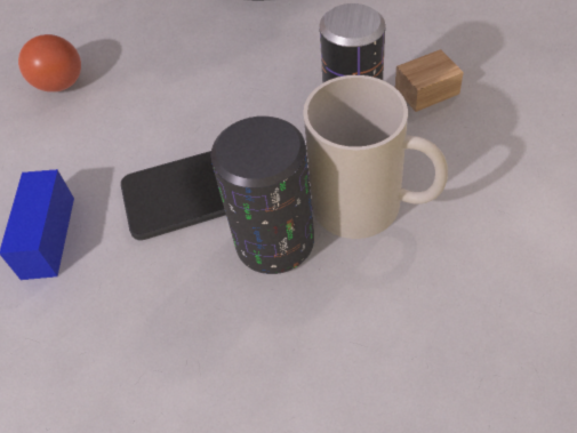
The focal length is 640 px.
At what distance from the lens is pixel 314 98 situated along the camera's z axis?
485 mm

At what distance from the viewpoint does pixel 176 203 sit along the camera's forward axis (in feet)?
1.857

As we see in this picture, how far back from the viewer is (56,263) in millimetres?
543

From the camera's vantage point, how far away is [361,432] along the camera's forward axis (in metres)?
0.448

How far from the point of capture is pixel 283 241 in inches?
19.15

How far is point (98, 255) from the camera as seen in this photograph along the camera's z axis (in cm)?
55.2

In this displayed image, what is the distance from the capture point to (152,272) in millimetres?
538

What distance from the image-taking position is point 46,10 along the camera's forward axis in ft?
2.476

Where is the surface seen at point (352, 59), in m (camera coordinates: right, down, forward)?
(0.050, -0.124, 0.498)

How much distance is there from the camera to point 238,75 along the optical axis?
667mm
